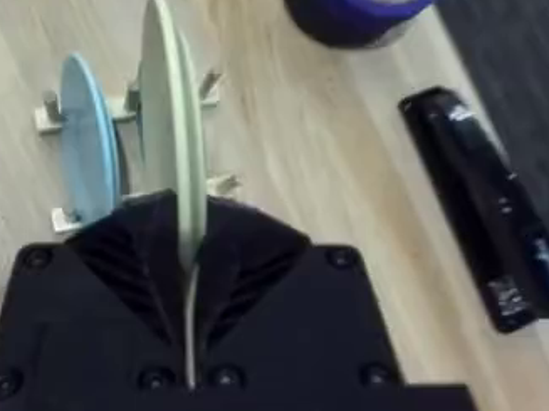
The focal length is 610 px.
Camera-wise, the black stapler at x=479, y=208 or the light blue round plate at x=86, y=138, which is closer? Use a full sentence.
For the black stapler at x=479, y=208 versus the light blue round plate at x=86, y=138, closer to the camera is the light blue round plate.

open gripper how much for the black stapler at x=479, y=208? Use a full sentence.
The true width of the black stapler at x=479, y=208 is 0.057 metres.

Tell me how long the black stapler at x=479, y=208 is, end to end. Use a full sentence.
Along its longest axis, the black stapler at x=479, y=208 measures 0.169 metres.

